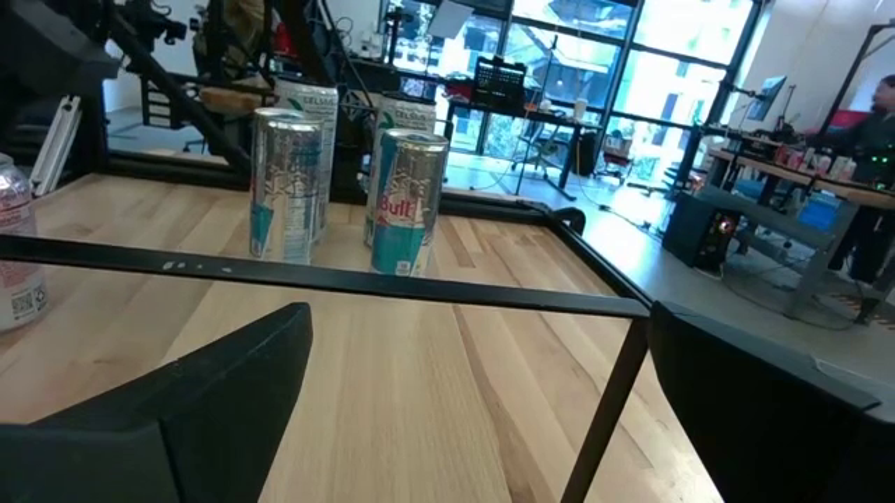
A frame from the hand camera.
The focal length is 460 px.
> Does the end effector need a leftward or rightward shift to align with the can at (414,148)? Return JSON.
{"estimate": "left"}
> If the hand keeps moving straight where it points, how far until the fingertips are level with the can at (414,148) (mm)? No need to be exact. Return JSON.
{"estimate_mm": 261}
